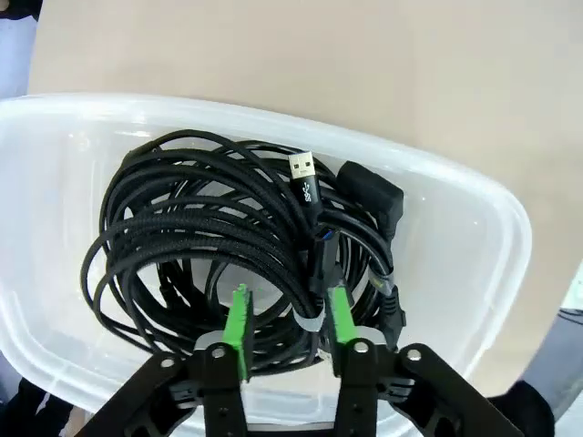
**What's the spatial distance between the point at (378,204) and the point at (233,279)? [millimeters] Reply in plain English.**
A string stretched from the point at (378,204) to the point at (233,279) would measure 136 mm.

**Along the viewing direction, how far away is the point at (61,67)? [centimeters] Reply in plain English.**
From the viewpoint of this photo, the point at (61,67) is 21.1 cm away.

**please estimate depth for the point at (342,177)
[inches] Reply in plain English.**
The z-distance from the camera to the point at (342,177) is 7.4 in.

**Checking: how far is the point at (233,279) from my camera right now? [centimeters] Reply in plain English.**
From where the picture was taken, the point at (233,279) is about 26.1 cm away.

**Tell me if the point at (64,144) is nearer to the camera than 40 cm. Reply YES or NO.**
YES

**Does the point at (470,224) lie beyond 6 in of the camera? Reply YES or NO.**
YES

